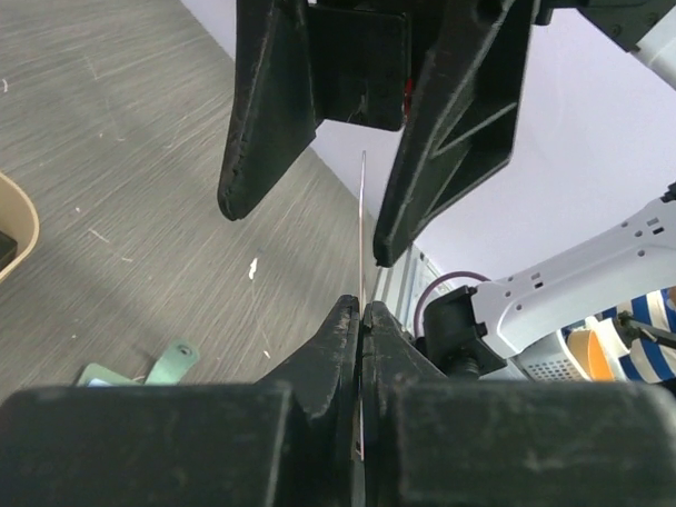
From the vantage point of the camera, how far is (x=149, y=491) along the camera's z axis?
0.030 metres

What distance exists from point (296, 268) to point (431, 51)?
40.7 cm

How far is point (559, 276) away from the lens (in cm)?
41.3

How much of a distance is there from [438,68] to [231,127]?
0.073 meters

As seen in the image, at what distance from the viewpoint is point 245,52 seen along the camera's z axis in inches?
6.61

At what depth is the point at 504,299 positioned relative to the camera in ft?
1.450

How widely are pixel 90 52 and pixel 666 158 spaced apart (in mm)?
707

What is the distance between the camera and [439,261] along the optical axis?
0.817 metres

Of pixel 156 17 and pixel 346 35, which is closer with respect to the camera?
pixel 346 35

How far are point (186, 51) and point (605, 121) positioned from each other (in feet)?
1.802

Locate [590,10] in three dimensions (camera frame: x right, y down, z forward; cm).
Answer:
(12.3, -11.8, 22.4)

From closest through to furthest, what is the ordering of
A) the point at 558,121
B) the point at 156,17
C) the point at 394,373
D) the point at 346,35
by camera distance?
1. the point at 394,373
2. the point at 346,35
3. the point at 156,17
4. the point at 558,121

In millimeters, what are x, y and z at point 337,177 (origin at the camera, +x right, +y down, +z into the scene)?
(0, -114, 721)

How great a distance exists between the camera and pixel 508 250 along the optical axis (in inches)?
30.43

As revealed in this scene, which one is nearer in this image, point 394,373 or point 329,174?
point 394,373

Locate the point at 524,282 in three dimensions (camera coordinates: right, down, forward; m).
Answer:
(0.174, 0.028, 0.438)

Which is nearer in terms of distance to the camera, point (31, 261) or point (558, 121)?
point (31, 261)

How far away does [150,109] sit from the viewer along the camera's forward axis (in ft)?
1.603

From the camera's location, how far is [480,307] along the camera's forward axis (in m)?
0.454

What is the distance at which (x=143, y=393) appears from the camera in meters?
0.035

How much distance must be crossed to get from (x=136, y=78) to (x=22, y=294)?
0.273 meters

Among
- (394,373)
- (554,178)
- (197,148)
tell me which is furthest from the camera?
(554,178)

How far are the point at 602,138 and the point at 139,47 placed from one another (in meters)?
0.591
